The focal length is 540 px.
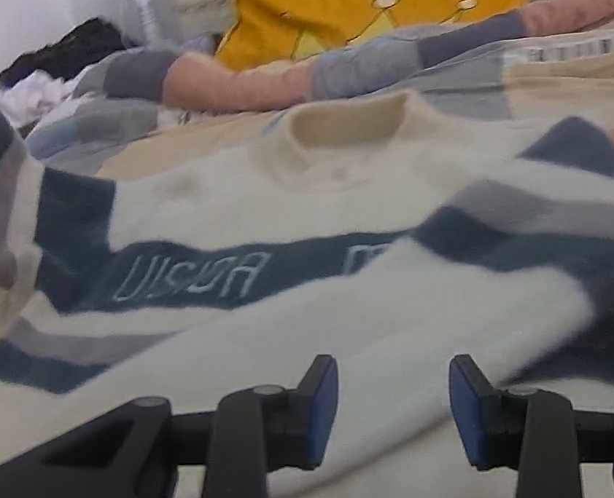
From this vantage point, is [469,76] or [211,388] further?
[469,76]

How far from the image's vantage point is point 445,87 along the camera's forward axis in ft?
2.218

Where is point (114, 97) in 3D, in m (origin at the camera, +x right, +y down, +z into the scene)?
(-0.344, -0.260, 0.878)

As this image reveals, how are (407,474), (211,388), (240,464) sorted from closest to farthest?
(240,464)
(407,474)
(211,388)

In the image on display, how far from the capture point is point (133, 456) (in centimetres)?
7.4

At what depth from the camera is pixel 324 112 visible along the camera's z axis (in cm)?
54.9

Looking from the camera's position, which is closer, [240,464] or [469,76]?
[240,464]

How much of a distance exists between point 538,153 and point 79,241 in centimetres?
42.2

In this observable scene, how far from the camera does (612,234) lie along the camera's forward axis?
0.810 feet

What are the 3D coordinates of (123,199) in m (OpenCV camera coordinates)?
(-0.203, -0.052, 0.568)

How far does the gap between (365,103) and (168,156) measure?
308 mm

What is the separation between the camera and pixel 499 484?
193 millimetres

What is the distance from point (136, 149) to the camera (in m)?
0.775

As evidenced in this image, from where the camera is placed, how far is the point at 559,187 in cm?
30.8

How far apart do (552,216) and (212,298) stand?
0.756 feet

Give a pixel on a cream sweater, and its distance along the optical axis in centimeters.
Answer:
(209,196), 53.3 centimeters

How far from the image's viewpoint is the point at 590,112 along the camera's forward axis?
0.516 meters
